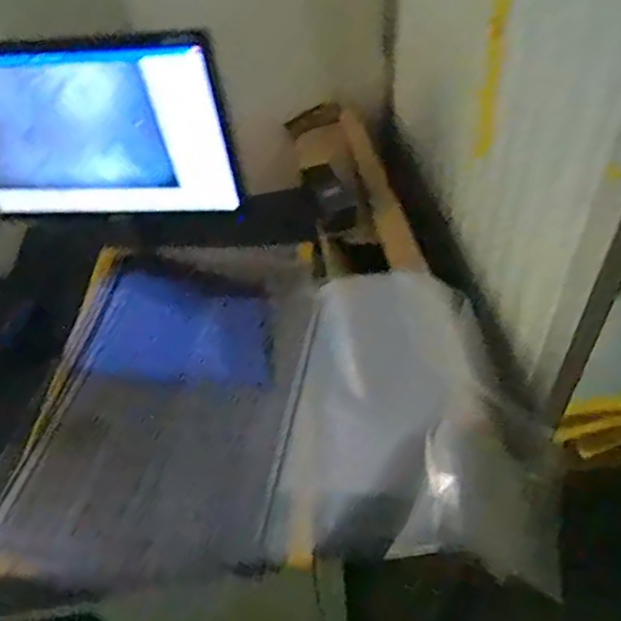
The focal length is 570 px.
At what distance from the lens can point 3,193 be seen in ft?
3.125

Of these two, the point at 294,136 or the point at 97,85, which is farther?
the point at 294,136

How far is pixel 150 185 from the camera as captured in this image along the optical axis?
2.997ft

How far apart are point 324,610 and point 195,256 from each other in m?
0.622

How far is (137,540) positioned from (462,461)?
395 millimetres

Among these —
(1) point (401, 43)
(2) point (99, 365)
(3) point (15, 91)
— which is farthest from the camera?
(1) point (401, 43)

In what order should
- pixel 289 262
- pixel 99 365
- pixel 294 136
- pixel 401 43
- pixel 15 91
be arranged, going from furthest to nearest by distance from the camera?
pixel 294 136 > pixel 401 43 > pixel 289 262 > pixel 99 365 > pixel 15 91

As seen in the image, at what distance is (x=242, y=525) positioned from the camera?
0.685 metres

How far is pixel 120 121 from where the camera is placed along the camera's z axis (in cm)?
83.1

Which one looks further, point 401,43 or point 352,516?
point 401,43

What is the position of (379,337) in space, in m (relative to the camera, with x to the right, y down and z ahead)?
(0.094, 0.036, 0.783)

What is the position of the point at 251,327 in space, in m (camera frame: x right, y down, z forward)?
(-0.091, 0.026, 0.882)

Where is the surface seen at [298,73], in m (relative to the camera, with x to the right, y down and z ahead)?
(-0.032, -0.606, 1.462)

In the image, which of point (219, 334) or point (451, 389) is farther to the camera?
point (219, 334)

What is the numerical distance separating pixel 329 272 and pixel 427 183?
1.237 feet

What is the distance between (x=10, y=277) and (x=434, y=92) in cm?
87.7

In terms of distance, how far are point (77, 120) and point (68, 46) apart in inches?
4.46

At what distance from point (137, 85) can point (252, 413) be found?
1.557 feet

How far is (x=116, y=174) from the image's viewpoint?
2.965 ft

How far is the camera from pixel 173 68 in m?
0.746

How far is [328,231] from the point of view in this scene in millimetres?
988

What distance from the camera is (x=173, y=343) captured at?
90.4cm

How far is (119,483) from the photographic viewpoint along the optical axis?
28.39 inches
